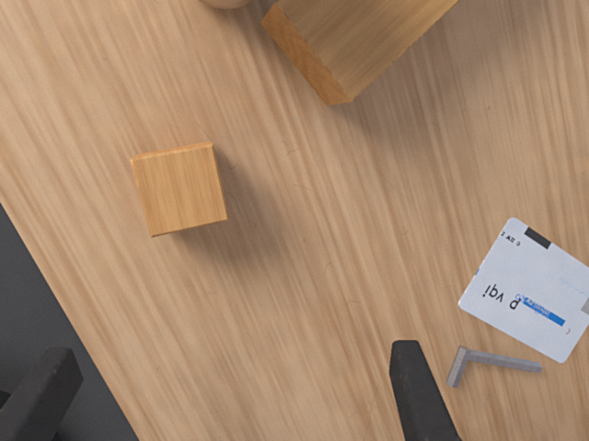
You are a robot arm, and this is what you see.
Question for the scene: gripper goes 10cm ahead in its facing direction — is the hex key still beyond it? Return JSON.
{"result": false}
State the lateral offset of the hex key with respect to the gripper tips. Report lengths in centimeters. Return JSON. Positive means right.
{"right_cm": 12.1}
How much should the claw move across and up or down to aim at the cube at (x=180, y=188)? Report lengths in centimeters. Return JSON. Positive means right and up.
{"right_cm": -2.1, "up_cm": 3.9}
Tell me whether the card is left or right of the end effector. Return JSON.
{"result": "right"}
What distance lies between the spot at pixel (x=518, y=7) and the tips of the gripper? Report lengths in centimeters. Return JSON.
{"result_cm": 19.6}
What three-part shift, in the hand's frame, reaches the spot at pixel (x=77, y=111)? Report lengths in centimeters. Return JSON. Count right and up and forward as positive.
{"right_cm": -6.2, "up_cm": 5.9, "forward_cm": 6.6}
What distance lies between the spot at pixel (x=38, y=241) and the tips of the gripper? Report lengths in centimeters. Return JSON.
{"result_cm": 9.4}
